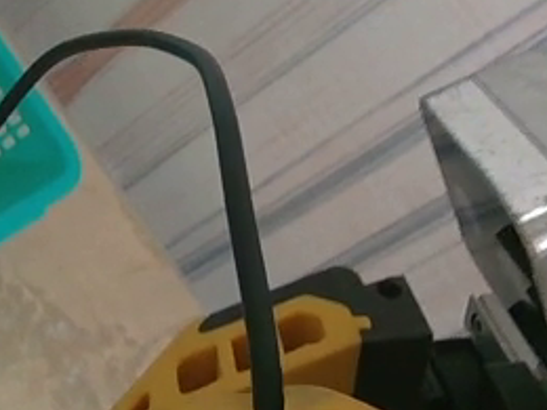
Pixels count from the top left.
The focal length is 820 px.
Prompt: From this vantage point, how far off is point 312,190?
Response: Around 76.2 cm

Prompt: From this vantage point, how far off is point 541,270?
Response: Around 11.1 cm

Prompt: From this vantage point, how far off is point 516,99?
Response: Around 12.6 cm

